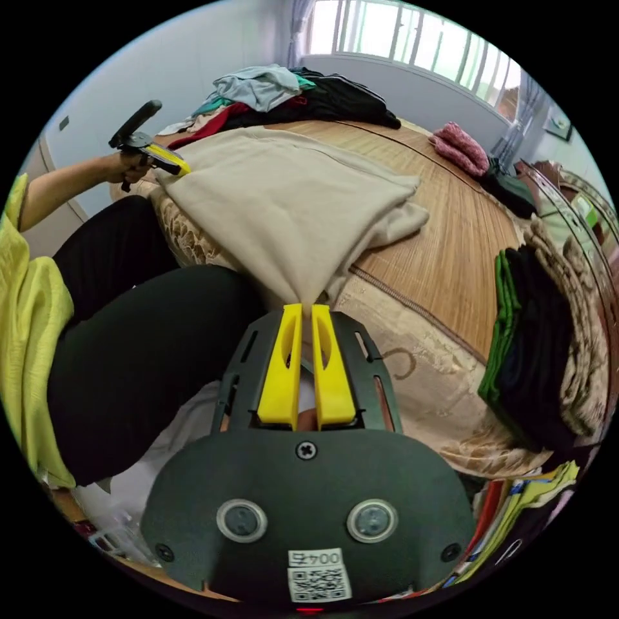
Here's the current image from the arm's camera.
Q: Is the distance from the camera to the point at (377,421) greater than the distance to the point at (387,347)? Return a boolean.
A: false
Q: From the viewpoint of this shot, is the point at (270,189) under 40cm away? Return a boolean.
A: true
Q: In terms of distance from the camera, does the point at (230,207) exceed the point at (190,242)? Return a boolean.
A: false
Q: Please verify whether the lens is less than 11cm from the point at (180,218). Return a boolean.
A: false
Q: Measure the point at (270,189) to the point at (404,273), straight line. Roughly is fine.
A: around 24cm
Q: distance the point at (377,421) and the point at (190,242)
Roughly is fine.
A: around 39cm
Q: Please determine how far apart the point at (387,347) and the point at (230,207) are. Roughly is fine.
A: around 30cm
Q: Along the viewing direction, how far away is the point at (404,273)? Roughly is fine.
A: around 23cm
